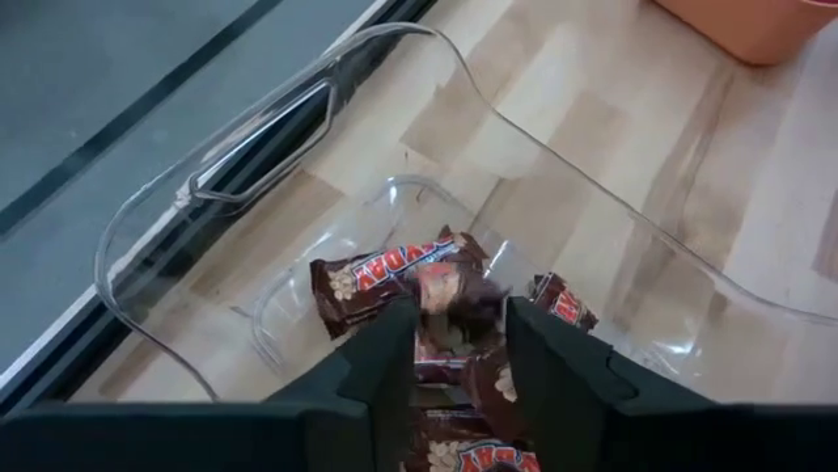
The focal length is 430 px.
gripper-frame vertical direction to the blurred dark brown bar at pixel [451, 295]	down
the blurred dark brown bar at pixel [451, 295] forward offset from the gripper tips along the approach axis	8.8 centimeters
